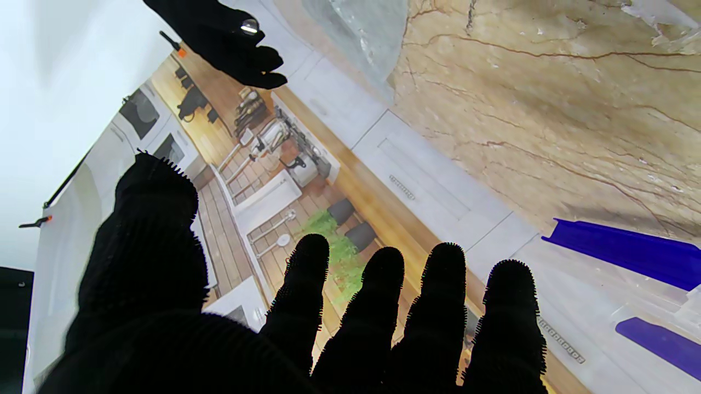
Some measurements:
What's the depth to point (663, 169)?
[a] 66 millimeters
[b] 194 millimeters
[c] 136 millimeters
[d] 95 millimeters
b
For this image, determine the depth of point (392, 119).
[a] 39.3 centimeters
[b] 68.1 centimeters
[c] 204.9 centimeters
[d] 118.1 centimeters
b
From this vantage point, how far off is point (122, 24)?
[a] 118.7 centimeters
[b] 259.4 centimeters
a
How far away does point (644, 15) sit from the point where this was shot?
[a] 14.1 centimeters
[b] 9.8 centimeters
a
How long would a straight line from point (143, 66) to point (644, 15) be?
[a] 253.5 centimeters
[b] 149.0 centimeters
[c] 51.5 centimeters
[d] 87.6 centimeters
b
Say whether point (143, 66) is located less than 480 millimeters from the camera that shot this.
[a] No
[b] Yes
a
